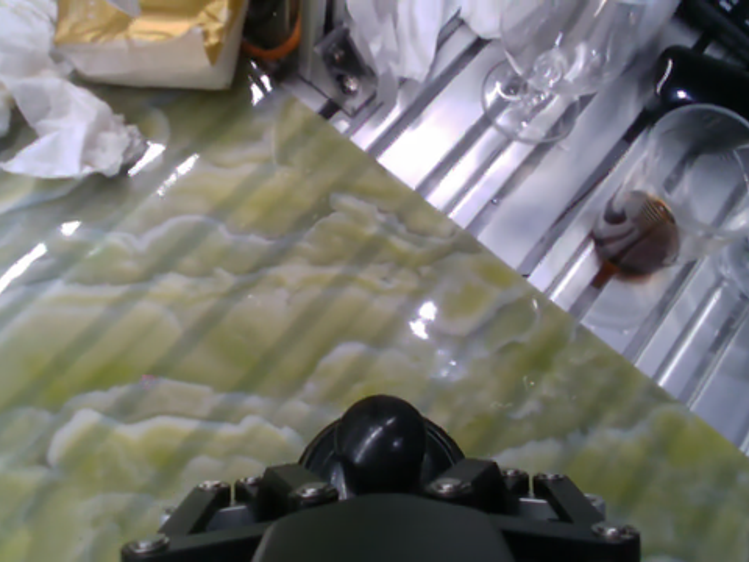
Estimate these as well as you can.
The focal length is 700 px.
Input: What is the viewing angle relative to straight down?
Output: Approx. 21 degrees.
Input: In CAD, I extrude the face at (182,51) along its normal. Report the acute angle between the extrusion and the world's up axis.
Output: Approx. 72 degrees.
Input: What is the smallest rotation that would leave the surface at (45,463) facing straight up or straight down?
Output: Approx. 0 degrees.
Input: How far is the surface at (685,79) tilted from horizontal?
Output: Approx. 14 degrees.
